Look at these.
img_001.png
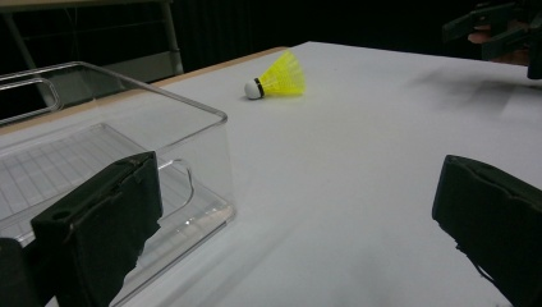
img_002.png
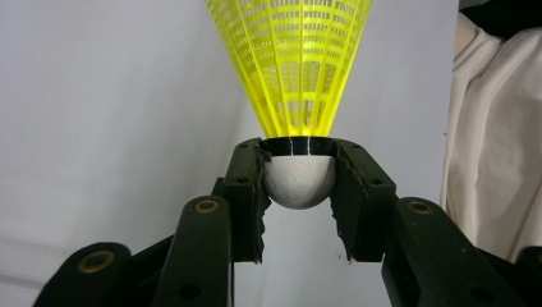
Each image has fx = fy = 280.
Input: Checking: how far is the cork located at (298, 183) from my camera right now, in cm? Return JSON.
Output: {"result_cm": 9}
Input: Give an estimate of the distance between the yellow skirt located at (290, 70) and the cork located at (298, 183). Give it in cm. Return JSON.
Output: {"result_cm": 4}
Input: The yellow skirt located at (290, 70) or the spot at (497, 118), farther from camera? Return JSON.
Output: {"result": "spot at (497, 118)"}
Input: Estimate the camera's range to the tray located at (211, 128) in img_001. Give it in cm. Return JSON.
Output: {"result_cm": 16}
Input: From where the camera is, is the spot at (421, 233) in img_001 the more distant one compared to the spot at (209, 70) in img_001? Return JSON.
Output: {"result": false}
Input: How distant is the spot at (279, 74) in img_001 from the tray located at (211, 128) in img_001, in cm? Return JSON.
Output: {"result_cm": 27}
